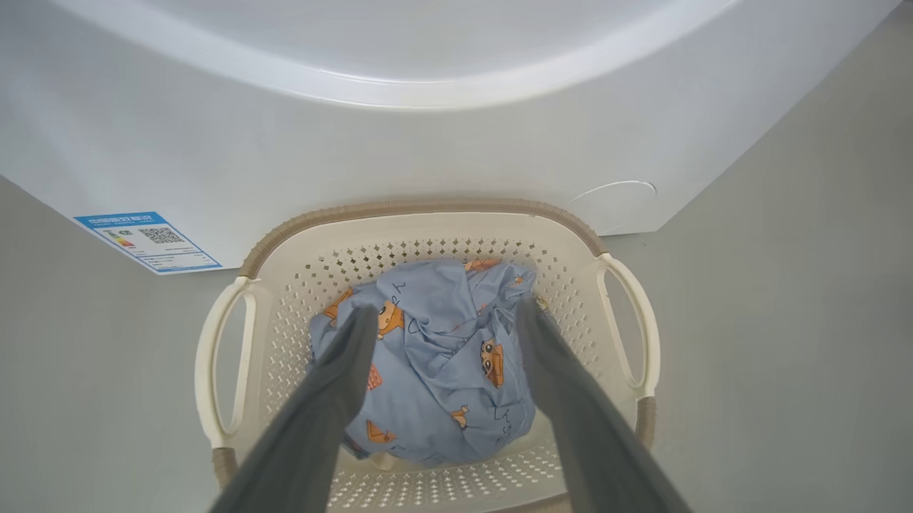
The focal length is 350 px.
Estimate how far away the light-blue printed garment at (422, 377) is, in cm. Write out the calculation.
Real size ≈ 16.3 cm
Endpoints: (422, 261), (423, 463)
Size in pixels = sqrt((423 - 422)^2 + (463 - 261)^2) = 202 px
Distance from the camera = focal length * real size / size in pixels = 350 * 16.3 / 202 = 28.2 cm
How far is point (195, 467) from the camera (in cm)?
30.9
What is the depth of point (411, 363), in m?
0.285
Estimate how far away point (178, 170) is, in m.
0.231
